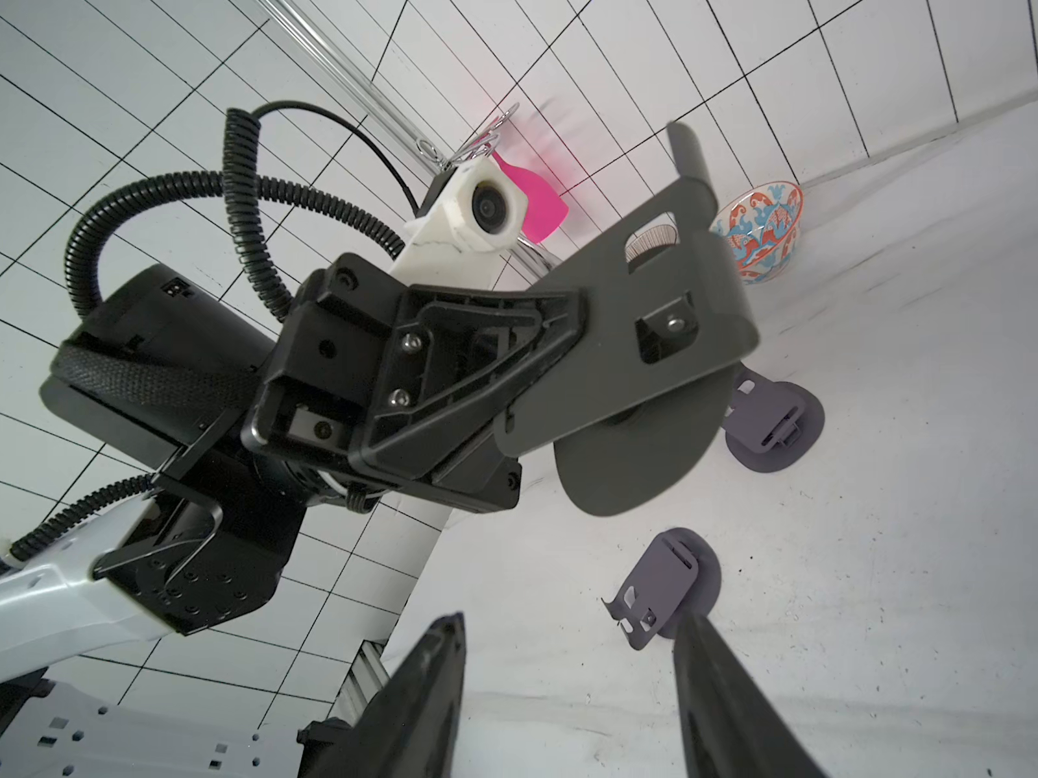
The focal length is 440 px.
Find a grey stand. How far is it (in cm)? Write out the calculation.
Location: (775, 417)
Edges: (754, 471), (786, 382)
Size in the image = sqrt((786 - 754)**2 + (471 - 382)**2) = 95 px
Actual size ~ 7.8 cm
Distance = focal length * actual size / size in the image = 440 * 7.8 / 95 = 36.1 cm
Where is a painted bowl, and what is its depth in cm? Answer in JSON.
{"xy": [758, 222], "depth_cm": 50.9}
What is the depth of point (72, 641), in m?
0.23
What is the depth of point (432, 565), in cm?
69.3
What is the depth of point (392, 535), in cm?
74.7
